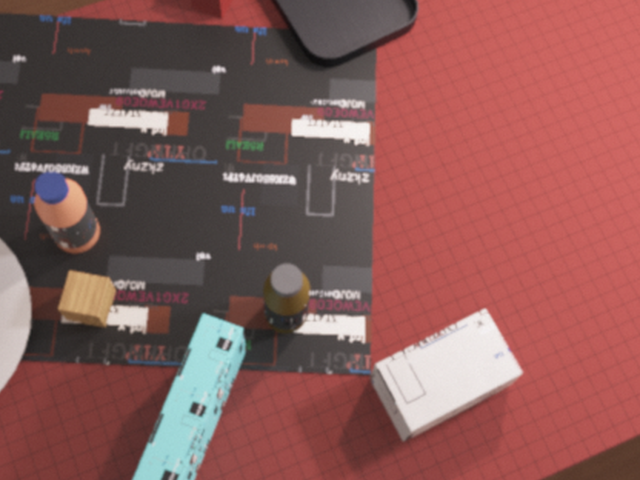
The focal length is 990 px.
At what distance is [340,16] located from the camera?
3.885ft

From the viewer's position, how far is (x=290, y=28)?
1.173 m

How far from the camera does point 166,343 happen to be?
3.424 feet

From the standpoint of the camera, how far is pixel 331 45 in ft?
3.839

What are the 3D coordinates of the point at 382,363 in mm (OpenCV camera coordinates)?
(62, 123, 979)

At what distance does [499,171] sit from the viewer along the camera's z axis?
1128mm

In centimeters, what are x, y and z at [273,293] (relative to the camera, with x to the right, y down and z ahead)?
(-4.5, 5.2, 96.3)

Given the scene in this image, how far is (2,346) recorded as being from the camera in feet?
3.361

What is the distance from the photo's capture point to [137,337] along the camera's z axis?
3.428 feet

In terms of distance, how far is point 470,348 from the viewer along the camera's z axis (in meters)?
0.988

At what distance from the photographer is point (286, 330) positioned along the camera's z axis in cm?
103.9
